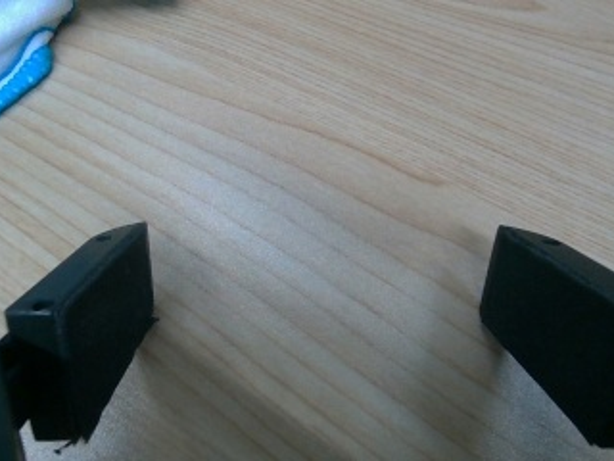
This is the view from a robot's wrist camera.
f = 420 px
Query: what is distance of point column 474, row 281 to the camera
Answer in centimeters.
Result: That's 10.8 cm.
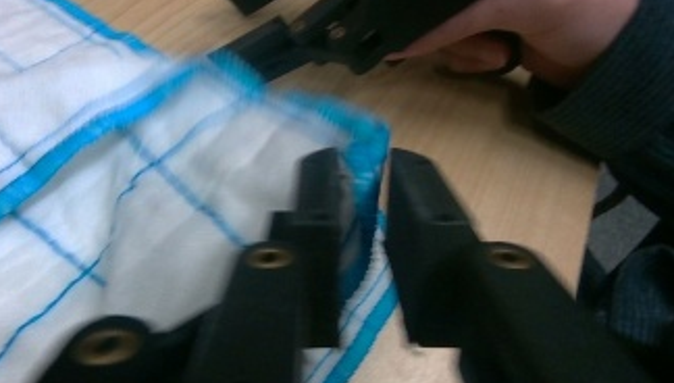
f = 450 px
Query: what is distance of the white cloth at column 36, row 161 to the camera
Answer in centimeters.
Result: That's 16.0 cm.
